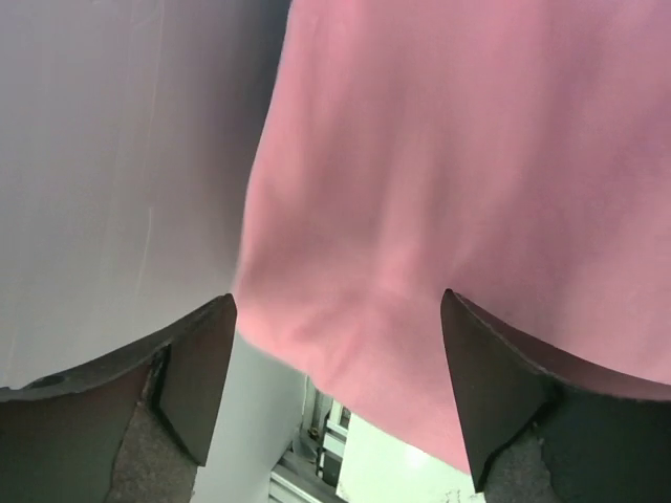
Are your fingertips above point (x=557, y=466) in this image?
yep

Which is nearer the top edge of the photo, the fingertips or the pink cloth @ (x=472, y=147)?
the pink cloth @ (x=472, y=147)

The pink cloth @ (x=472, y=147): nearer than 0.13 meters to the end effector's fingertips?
yep

